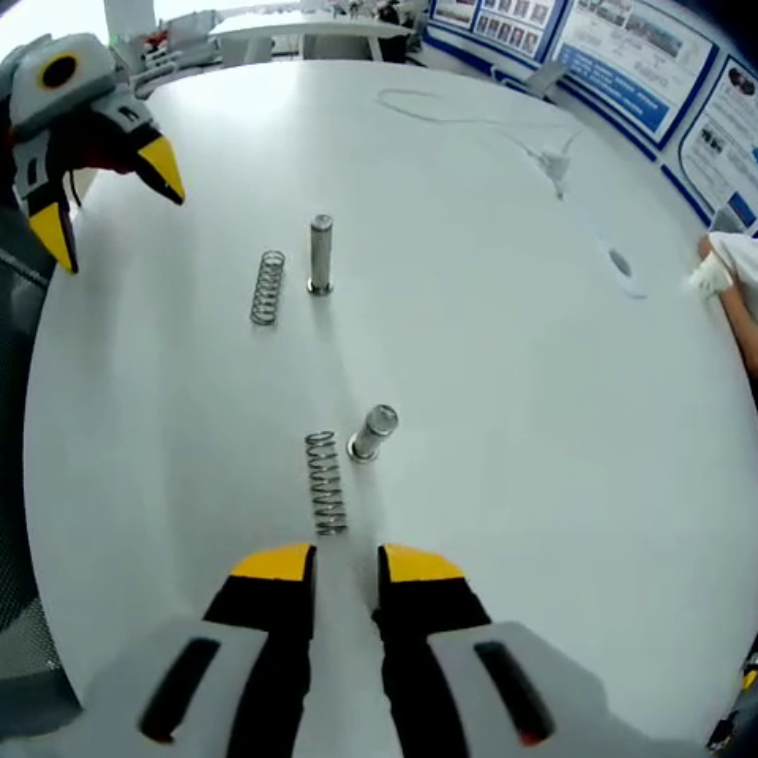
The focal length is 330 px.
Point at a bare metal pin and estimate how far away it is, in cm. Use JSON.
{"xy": [319, 285], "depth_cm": 20.0}
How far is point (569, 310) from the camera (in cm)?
23.1
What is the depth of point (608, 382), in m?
0.210
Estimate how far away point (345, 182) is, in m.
0.256
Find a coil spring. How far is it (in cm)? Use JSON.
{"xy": [322, 458], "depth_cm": 17.0}
